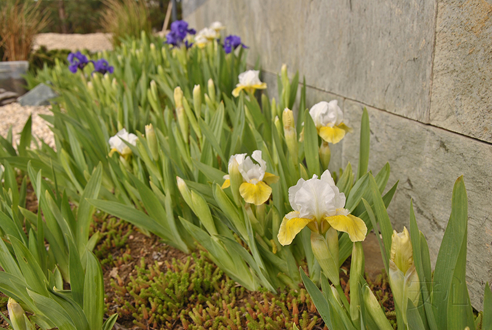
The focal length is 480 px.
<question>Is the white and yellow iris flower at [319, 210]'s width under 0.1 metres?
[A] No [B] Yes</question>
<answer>[B]</answer>
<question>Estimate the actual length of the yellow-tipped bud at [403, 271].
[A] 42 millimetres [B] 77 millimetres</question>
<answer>[B]</answer>
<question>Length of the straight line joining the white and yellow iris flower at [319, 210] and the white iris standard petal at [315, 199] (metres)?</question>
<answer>0.012 metres.</answer>
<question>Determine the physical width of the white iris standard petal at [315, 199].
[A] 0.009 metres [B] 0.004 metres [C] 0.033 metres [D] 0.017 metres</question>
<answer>[C]</answer>
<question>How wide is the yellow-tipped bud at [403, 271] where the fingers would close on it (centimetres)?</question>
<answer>2.3 centimetres.</answer>
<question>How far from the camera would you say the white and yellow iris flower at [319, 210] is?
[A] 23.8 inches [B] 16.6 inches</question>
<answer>[B]</answer>
